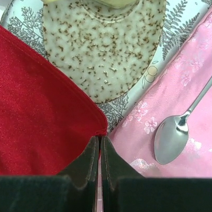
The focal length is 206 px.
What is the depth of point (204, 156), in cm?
22.0
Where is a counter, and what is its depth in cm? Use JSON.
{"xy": [178, 18], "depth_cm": 21.2}
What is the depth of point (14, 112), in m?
0.204
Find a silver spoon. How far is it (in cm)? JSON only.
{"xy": [173, 138], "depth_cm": 21.0}
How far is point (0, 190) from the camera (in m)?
0.033
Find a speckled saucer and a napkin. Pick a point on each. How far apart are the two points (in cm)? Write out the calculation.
Speckled saucer: at (102, 55), depth ≈ 20.4 cm
Napkin: at (2, 107), depth ≈ 20.3 cm
Offset in the image plane ≈ 11.1 cm
Depth offset = 20.4 - 20.3 = 0.1 cm
Straight-line distance = sqrt(offset in the image plane^2 + depth offset^2) = sqrt(11.1^2 + 0.1^2) = 11.1 cm
